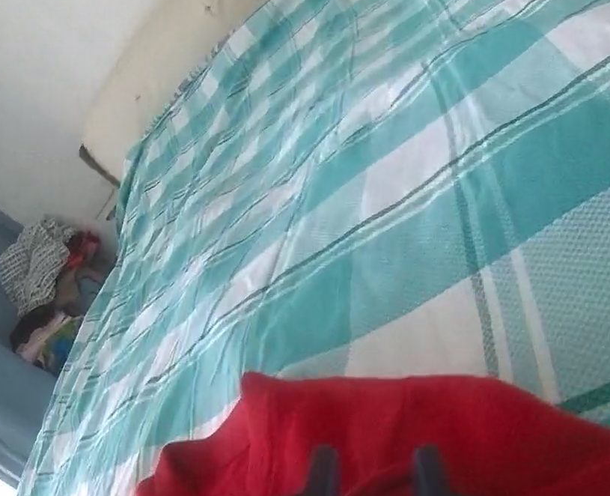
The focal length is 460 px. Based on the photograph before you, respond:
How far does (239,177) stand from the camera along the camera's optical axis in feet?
2.70

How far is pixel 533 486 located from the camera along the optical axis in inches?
3.96

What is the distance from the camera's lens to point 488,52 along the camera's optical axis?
318mm

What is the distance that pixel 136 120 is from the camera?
1.57 m

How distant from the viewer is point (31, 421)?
165.7 centimetres

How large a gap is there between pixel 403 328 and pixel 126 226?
1.52 metres

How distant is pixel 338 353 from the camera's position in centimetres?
23.5

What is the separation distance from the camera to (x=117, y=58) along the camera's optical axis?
5.066ft

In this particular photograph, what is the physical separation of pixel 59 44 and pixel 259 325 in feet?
5.86

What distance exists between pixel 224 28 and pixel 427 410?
4.594 feet

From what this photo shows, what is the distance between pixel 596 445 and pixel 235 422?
0.698ft

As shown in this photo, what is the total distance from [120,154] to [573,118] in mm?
1759

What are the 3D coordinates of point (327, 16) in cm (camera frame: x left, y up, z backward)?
(-3.4, 55.5, -99.9)

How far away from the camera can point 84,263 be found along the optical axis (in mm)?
2156

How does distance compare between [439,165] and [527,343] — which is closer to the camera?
[527,343]

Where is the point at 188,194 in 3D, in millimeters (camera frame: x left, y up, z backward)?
(280, 135, -1088)

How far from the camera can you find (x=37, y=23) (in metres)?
1.48

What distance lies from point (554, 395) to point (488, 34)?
0.33m

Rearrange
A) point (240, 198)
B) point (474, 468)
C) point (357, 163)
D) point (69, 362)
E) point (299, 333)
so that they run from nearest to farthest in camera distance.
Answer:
1. point (474, 468)
2. point (299, 333)
3. point (357, 163)
4. point (240, 198)
5. point (69, 362)

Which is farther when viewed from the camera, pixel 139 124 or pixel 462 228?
pixel 139 124

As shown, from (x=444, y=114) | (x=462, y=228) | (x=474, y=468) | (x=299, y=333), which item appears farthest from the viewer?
(x=444, y=114)

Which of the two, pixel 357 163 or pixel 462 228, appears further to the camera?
pixel 357 163

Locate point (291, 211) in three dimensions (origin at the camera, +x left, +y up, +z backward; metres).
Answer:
(0.013, 0.035, -0.444)
